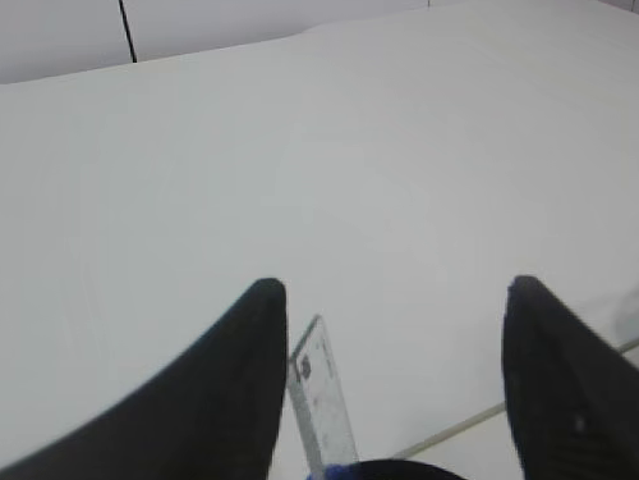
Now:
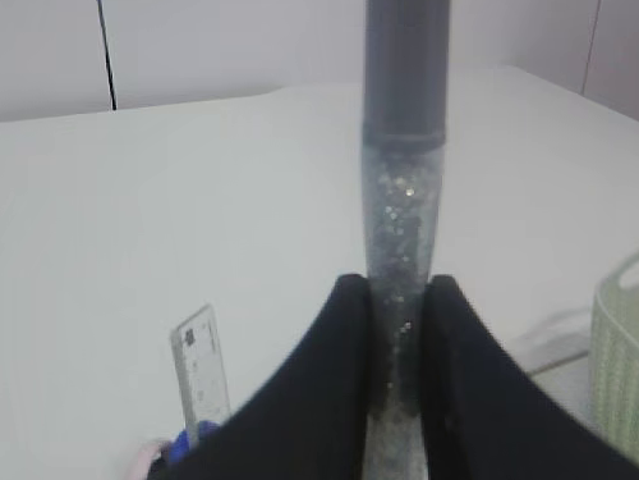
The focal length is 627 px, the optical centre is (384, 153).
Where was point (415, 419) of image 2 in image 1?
moved
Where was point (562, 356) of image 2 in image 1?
out of view
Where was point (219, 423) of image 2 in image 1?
[345, 465]
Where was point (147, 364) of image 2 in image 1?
hidden
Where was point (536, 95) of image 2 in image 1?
[589, 17]
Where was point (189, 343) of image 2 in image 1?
[307, 375]
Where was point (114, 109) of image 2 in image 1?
[134, 61]
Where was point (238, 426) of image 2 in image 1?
on the gripper
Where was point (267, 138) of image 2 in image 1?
[304, 83]
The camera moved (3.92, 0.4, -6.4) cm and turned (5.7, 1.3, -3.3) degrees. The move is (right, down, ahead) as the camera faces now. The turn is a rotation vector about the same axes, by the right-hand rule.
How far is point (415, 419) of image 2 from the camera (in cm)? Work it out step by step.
In image 1: it moved, so can't triangulate
Estimated depth ~ 11.5 cm
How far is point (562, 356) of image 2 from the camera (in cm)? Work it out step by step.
In image 1: out of view, so can't triangulate
Estimated depth ~ 43.1 cm
